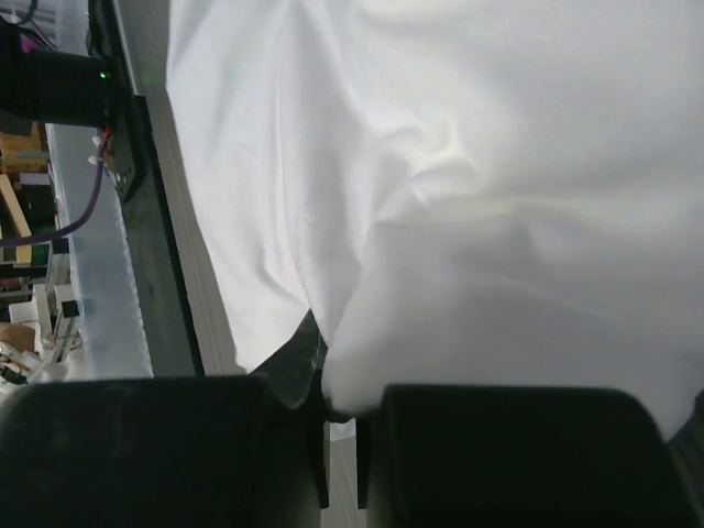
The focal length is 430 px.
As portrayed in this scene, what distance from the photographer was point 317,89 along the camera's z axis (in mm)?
133

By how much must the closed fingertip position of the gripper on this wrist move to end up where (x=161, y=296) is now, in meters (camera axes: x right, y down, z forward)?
(-0.162, 0.010, 0.218)

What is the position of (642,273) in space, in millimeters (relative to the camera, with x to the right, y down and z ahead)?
(64, 2, 95)

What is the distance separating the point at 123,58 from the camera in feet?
1.256

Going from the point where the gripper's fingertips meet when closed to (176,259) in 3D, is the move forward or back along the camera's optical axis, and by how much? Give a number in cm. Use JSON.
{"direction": "forward", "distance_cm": 19.3}

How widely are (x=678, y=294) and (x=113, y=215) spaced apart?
1.652ft

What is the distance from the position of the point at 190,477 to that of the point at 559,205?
0.323 ft

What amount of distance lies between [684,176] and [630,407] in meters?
0.079

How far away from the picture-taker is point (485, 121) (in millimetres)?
110

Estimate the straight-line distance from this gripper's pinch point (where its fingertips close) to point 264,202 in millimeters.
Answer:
54

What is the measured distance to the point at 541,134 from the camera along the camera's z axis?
104mm

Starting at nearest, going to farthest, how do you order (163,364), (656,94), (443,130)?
(656,94) → (443,130) → (163,364)

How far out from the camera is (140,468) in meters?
0.030

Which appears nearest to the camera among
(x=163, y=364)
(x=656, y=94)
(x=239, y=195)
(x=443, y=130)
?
(x=656, y=94)

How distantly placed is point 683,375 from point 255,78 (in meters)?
0.157

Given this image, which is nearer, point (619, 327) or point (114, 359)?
point (619, 327)

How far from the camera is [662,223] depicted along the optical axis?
0.092 m

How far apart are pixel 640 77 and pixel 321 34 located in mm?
87

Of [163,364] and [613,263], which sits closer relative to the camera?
[613,263]

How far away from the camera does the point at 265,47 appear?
0.153 metres

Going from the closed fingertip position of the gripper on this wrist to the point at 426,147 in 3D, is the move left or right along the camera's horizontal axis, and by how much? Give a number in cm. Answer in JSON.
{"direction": "right", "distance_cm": 2.3}

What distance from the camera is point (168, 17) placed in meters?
0.296

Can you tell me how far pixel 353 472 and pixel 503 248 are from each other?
0.131 m

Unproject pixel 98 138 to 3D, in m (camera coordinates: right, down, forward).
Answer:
(-0.287, -0.141, 0.480)

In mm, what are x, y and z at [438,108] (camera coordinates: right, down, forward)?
(23, -42, 116)

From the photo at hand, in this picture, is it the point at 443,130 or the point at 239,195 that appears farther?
the point at 239,195

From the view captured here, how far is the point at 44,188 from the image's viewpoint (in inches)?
129.45
